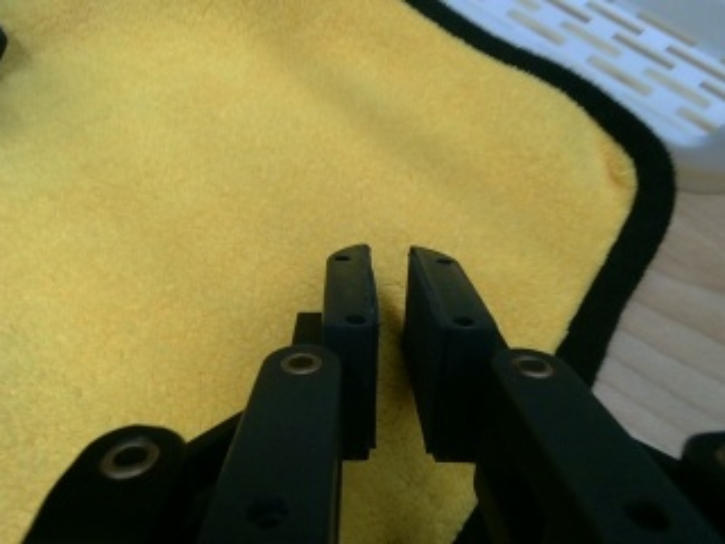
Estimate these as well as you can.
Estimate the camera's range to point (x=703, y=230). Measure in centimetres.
~14.5 centimetres.
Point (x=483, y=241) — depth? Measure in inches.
~4.5 inches.
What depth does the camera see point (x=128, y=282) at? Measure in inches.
~3.8 inches.
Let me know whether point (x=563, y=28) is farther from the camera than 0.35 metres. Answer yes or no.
No.
